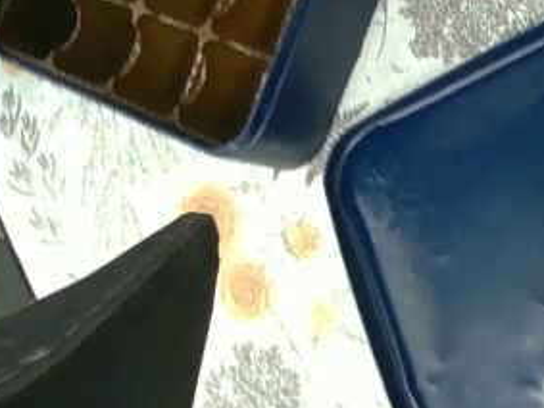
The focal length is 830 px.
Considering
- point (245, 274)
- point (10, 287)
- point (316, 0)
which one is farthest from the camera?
point (10, 287)

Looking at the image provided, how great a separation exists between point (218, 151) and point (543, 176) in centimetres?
13.6

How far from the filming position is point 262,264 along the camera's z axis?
1.342ft

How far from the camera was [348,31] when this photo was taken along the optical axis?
0.374 metres

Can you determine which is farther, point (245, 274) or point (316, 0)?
point (245, 274)

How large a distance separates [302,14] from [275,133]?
5.2 cm

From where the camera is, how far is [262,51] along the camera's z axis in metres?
0.375

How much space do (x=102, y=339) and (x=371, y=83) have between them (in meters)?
0.302

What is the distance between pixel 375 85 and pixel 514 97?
0.221 feet

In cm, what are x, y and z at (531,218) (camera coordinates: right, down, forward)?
(10.8, 0.6, 33.7)

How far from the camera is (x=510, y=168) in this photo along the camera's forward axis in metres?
0.343

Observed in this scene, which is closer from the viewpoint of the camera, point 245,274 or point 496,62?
point 496,62

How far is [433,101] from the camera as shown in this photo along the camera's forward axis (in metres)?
0.364

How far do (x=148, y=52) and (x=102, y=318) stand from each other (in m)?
0.317

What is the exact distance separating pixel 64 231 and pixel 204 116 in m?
0.143

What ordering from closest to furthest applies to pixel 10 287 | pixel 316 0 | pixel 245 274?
pixel 316 0 < pixel 245 274 < pixel 10 287

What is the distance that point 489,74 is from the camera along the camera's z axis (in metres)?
0.350

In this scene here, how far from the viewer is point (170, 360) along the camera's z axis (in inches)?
4.87

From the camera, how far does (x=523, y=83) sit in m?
0.342

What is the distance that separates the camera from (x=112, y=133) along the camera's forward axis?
0.467m

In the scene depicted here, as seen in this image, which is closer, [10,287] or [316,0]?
[316,0]

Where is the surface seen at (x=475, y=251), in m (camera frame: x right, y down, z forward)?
(0.087, 0.020, 0.350)

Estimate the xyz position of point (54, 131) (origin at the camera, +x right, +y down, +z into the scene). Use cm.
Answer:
(-12.0, -4.2, 49.1)
